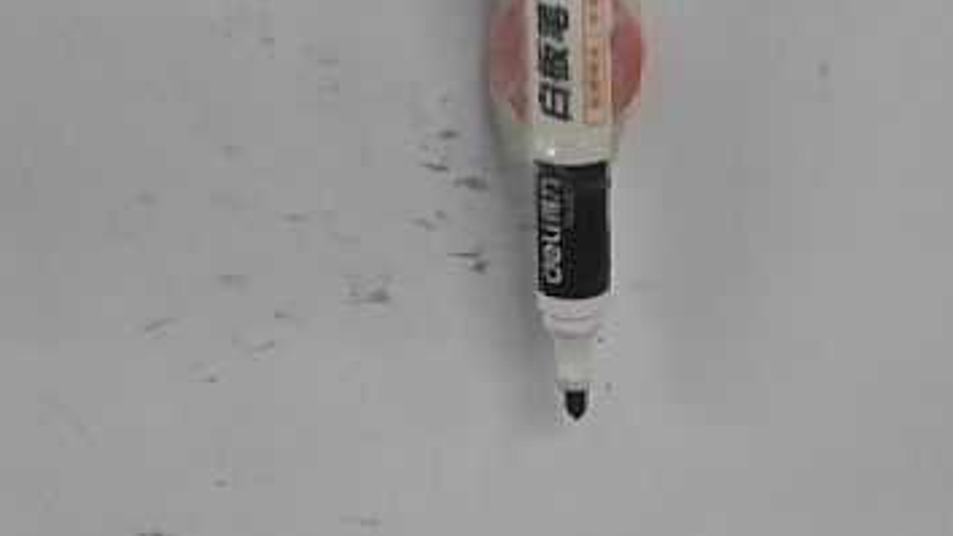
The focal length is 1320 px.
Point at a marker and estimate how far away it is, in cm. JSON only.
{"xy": [563, 36], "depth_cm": 23.7}
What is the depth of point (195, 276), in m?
0.282
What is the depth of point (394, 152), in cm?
27.2
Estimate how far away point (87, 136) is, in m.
0.268
